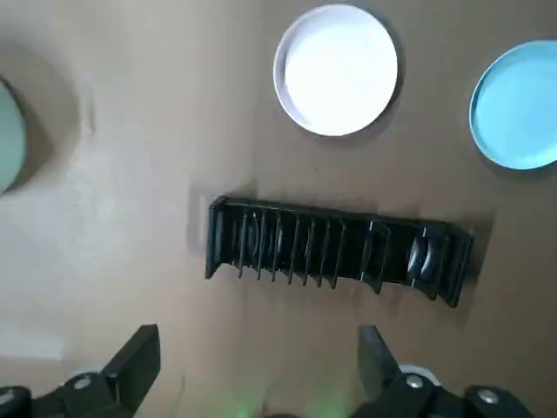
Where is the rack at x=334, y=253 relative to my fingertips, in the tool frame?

Right by 3.9 inches; down by 2.5 inches; forward by 15.8 inches.

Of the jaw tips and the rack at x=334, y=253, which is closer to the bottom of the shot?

The jaw tips.

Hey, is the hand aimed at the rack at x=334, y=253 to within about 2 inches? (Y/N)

N.

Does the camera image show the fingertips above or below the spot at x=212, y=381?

Above.

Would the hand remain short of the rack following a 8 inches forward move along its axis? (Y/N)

Y.

